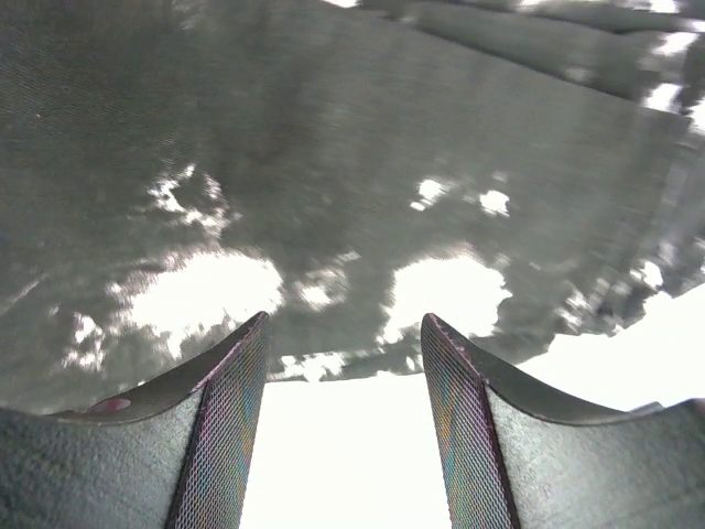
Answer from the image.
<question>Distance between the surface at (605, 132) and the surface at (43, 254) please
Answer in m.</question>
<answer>~0.278 m</answer>
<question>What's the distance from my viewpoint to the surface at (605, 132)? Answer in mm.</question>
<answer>~241 mm</answer>
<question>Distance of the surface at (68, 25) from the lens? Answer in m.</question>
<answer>~0.122 m</answer>
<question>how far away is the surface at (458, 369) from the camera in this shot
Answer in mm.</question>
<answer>~98 mm</answer>
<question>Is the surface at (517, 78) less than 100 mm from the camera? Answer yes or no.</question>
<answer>no</answer>
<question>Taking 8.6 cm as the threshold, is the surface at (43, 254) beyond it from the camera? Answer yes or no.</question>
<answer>yes</answer>
